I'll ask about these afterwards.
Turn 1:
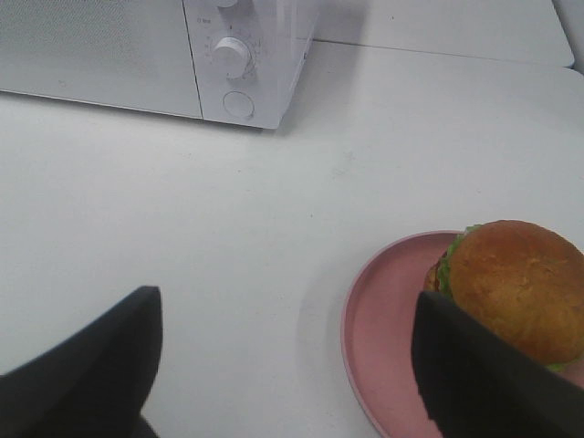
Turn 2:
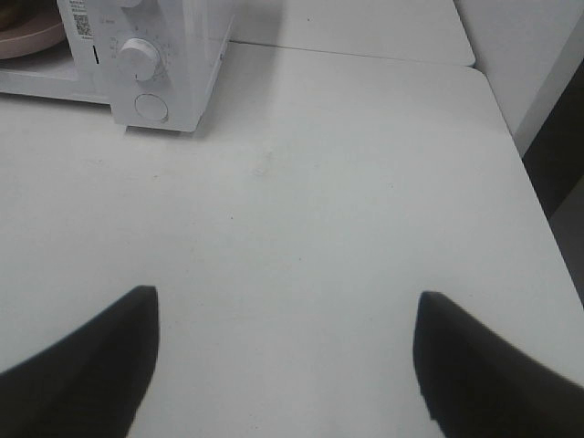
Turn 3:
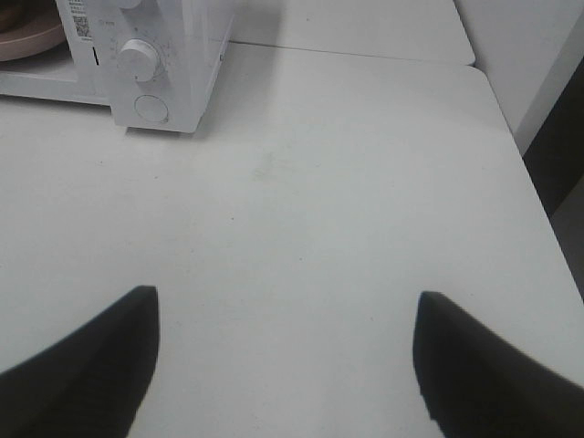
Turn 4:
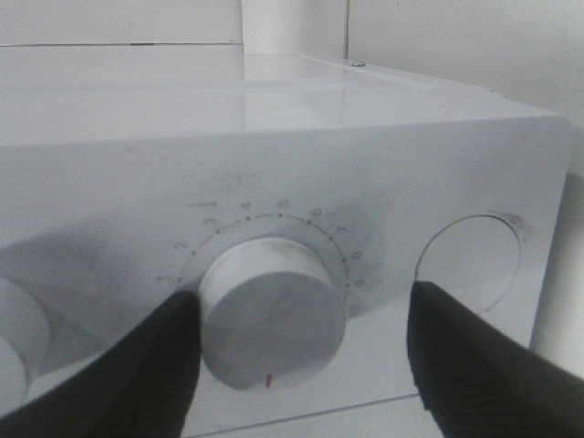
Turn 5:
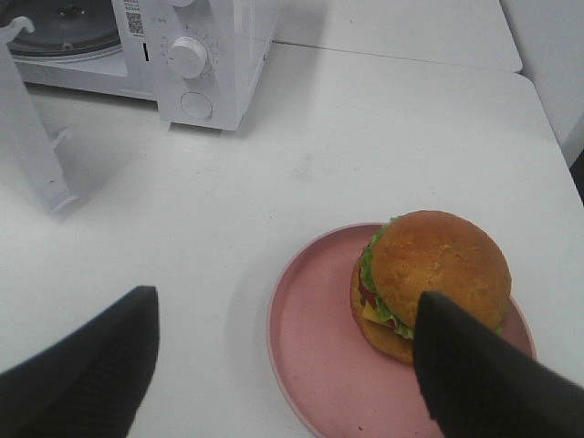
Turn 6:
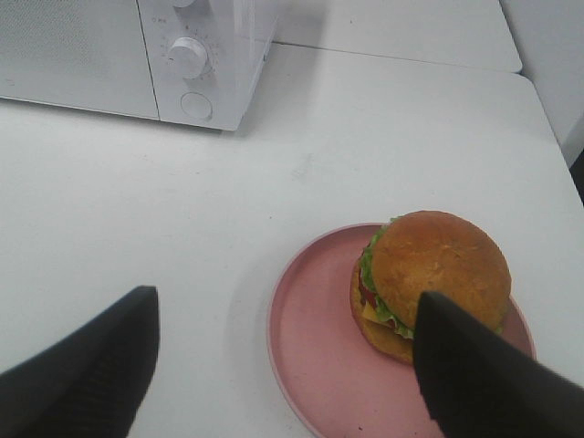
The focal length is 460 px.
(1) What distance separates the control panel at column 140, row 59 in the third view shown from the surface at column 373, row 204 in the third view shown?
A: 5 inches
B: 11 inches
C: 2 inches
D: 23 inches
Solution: B
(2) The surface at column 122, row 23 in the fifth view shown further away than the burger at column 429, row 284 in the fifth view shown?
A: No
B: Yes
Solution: B
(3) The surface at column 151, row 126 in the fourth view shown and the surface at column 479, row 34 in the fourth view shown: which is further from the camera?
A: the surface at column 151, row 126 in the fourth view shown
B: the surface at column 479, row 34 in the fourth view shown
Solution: B
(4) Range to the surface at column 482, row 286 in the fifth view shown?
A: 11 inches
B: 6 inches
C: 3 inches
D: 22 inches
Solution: A
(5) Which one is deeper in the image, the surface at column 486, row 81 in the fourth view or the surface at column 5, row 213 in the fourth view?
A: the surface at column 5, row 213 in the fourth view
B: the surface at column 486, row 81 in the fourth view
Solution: B
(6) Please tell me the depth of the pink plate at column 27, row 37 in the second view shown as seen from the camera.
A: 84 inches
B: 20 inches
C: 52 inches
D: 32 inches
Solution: B
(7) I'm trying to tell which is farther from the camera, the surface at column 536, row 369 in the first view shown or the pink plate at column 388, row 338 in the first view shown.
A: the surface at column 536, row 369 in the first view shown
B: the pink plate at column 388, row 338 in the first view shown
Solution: B
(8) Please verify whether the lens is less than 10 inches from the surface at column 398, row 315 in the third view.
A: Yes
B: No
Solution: B
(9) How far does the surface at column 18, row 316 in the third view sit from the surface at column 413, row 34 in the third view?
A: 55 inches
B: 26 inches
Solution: B
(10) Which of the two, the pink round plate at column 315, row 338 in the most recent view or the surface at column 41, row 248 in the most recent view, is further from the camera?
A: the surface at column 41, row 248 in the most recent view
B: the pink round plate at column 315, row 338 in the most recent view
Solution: A
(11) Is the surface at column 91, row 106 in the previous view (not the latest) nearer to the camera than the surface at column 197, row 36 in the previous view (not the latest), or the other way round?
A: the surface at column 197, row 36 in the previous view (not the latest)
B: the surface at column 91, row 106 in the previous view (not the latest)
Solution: A
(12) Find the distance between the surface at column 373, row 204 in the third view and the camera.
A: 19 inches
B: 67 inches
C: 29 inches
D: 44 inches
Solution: A
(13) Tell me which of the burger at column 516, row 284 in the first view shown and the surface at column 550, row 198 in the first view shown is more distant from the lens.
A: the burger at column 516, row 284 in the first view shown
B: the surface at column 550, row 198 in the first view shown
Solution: B
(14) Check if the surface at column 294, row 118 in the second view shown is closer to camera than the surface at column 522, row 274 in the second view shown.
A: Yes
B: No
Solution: B
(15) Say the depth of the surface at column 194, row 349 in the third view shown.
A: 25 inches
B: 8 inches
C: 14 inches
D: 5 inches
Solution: C
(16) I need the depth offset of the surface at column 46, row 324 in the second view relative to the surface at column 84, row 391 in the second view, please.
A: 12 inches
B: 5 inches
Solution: A
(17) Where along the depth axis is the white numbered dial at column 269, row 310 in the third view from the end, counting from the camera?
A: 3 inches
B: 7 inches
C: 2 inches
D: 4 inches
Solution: D
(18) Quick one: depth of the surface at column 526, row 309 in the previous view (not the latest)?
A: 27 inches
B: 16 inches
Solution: B
